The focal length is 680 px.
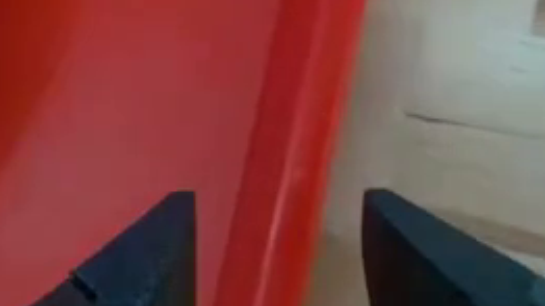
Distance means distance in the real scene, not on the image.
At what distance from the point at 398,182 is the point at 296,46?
39 mm

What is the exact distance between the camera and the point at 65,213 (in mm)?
161

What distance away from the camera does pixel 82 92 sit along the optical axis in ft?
0.530

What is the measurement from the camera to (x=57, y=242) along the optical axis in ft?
0.530

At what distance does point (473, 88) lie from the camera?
0.497 feet

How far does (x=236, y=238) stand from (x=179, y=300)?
67 millimetres

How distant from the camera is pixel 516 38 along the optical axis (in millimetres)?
150

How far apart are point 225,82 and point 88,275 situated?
0.281 feet

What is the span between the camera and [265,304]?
5.54 inches

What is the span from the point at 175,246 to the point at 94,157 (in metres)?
0.085

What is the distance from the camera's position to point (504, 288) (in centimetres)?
7.6

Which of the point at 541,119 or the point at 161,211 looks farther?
the point at 541,119

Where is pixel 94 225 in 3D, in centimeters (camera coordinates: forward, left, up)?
(16.0, 4.3, -1.7)

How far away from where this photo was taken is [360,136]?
0.157 metres

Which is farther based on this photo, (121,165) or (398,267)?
(121,165)

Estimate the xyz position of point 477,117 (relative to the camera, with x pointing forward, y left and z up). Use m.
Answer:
(0.151, -0.045, 0.008)

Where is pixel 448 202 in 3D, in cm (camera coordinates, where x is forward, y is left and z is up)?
(15.3, -3.8, -1.1)

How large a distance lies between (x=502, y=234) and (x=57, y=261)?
0.102m

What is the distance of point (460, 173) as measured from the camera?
0.152m

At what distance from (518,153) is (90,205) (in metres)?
0.098

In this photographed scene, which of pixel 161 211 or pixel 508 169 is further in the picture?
pixel 508 169
